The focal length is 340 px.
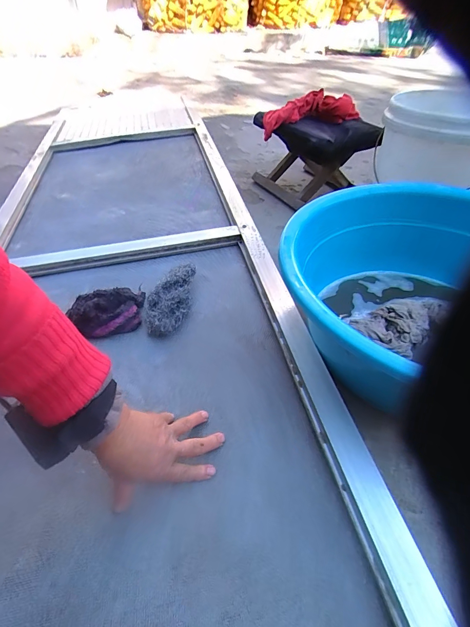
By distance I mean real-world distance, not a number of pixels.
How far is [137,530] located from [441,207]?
0.71 metres

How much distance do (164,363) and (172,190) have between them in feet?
2.15

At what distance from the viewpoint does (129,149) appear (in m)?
1.30

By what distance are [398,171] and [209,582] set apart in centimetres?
88.6

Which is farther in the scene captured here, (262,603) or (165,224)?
(165,224)

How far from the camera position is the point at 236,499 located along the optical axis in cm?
39.4

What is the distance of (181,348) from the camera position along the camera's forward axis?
56.1 centimetres

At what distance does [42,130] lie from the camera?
1.66 m

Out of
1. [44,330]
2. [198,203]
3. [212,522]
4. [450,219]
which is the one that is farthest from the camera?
[198,203]

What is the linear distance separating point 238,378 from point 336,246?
1.021ft

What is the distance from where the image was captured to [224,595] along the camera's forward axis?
0.33 meters

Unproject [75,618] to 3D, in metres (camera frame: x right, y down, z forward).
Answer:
(-0.149, 0.285, 0.315)

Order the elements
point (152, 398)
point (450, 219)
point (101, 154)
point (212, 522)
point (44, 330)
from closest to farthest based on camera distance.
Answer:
point (44, 330) → point (212, 522) → point (152, 398) → point (450, 219) → point (101, 154)

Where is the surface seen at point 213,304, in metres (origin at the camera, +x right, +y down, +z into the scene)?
(-0.040, -0.018, 0.632)

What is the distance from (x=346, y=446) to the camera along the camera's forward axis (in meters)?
0.41

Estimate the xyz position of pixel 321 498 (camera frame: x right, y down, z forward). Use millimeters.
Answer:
(100, 212, 385)

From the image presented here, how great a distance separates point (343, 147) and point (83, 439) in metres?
0.89

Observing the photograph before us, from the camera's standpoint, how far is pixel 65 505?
0.39 m

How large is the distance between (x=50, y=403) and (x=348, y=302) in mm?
519

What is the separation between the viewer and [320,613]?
318 millimetres

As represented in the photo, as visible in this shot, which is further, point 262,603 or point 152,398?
point 152,398

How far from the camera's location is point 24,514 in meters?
0.38

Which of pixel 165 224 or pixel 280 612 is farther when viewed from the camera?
pixel 165 224
